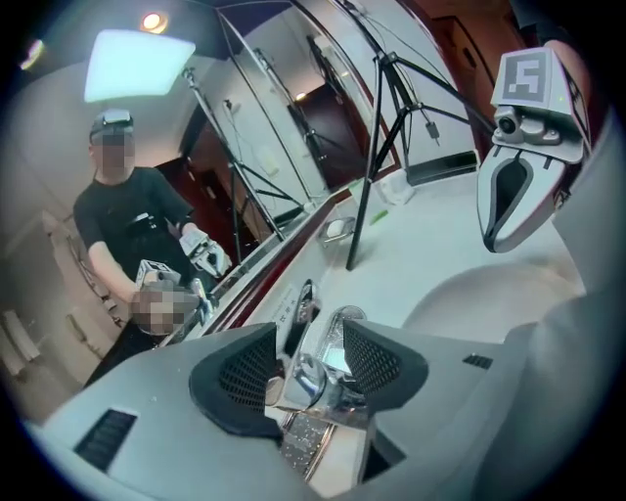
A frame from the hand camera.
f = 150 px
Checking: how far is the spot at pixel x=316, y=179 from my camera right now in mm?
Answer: The depth is 749mm.
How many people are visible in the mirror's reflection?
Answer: One person
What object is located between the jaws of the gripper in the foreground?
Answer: A chrome faucet
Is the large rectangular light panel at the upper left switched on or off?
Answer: The large rectangular light panel is switched on.
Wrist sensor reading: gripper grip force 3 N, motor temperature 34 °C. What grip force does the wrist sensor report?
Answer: The wrist sensor reports a grip force of 3 N.
